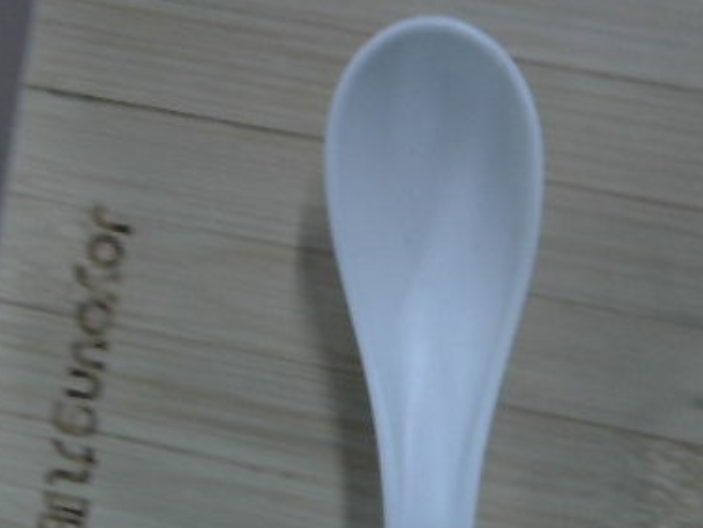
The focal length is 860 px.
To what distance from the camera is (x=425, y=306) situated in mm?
149

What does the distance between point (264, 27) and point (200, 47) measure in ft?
0.04

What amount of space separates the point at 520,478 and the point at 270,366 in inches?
2.15

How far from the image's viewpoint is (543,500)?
0.575 feet

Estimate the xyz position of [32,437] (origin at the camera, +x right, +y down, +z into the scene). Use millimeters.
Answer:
(-67, 36, 184)

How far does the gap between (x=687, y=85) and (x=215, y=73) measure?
0.309ft

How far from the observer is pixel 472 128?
0.15m

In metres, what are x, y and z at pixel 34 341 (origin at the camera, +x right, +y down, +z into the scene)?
(-0.066, 0.016, 0.183)

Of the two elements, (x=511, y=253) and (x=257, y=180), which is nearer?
(x=511, y=253)

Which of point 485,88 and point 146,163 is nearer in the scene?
point 485,88

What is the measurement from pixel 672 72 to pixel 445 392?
78 mm

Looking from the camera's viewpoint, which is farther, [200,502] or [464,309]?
[200,502]

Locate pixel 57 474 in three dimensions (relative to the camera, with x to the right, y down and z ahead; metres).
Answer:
(-0.062, 0.044, 0.184)

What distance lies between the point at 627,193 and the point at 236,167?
78mm

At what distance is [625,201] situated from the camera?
17.0 cm

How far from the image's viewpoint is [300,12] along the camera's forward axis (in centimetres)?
17.3

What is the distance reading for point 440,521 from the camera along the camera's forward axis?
0.15 m

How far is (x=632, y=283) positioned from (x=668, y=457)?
35 millimetres

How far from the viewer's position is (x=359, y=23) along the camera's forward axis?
0.566ft

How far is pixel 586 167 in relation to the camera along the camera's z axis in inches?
6.71

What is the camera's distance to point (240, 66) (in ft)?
0.57
